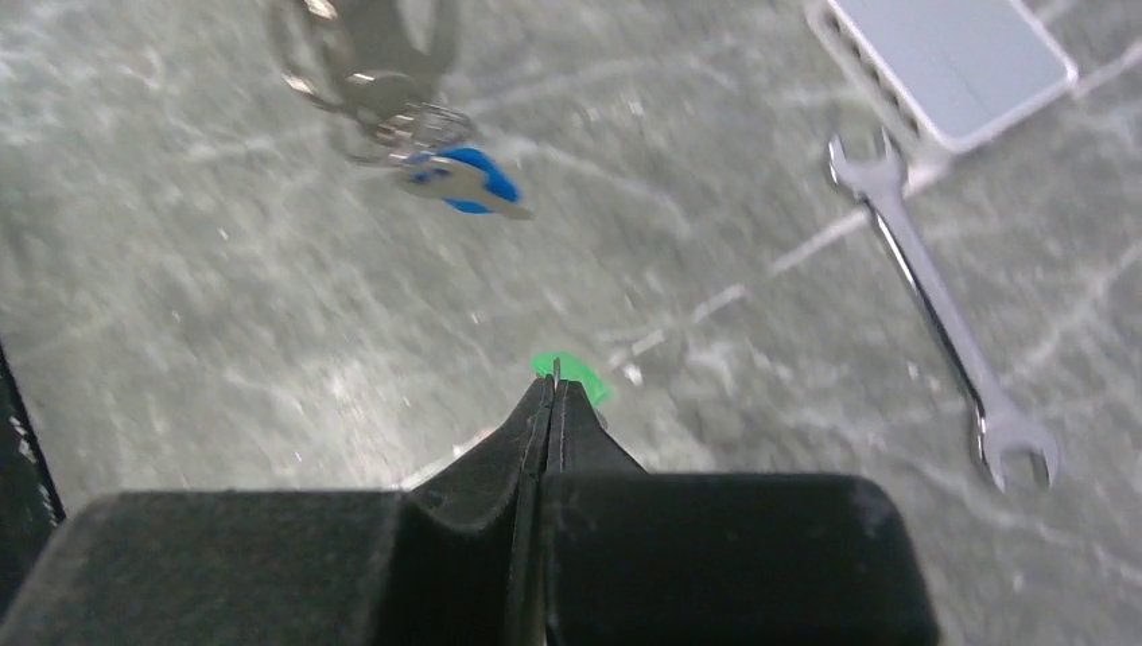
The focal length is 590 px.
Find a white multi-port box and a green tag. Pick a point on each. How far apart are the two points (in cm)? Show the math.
White multi-port box: at (958, 63), depth ≈ 25.5 cm
Green tag: at (568, 362), depth ≈ 26.2 cm
Difference in the image plane ≈ 21.7 cm
Depth difference = 26.2 - 25.5 = 0.7 cm
Straight-line distance = √(difference in the image plane² + depth difference²) = √(21.7² + 0.7²) = 21.7 cm
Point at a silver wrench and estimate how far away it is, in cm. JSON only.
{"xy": [1009, 434], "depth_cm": 24.4}
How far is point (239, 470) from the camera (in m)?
0.26
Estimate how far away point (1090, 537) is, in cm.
23.9
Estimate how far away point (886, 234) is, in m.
0.26
